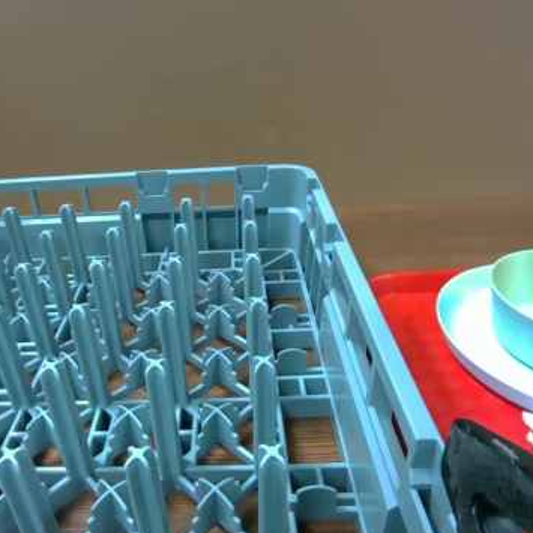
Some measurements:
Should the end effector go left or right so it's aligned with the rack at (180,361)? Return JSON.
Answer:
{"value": "left"}
